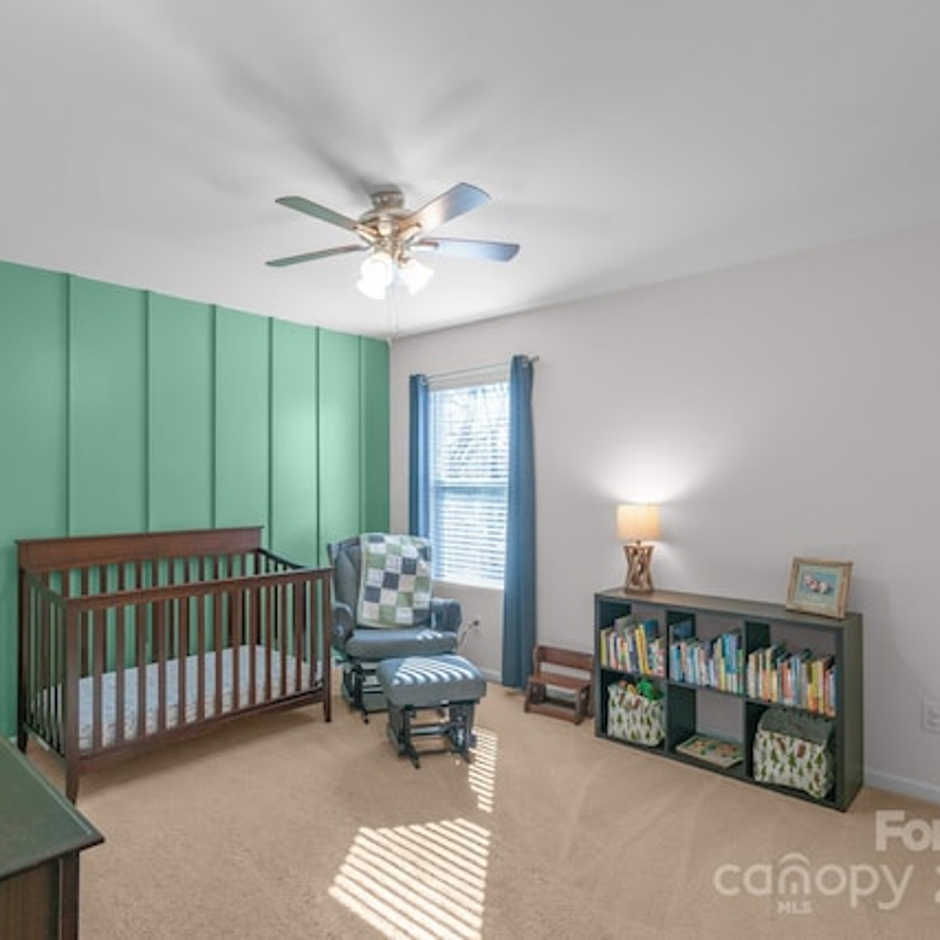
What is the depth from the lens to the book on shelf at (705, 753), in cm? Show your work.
Edges: (680, 742), (742, 761)
Real size across the view ~ 30.5 cm
Size in pixels = sqrt((742 - 680)**2 + (761 - 742)**2) = 65 px
Focal length ~ 650 px
Depth = focal length * real size / size in pixels = 650 * 30.5 / 65 = 305.0 cm
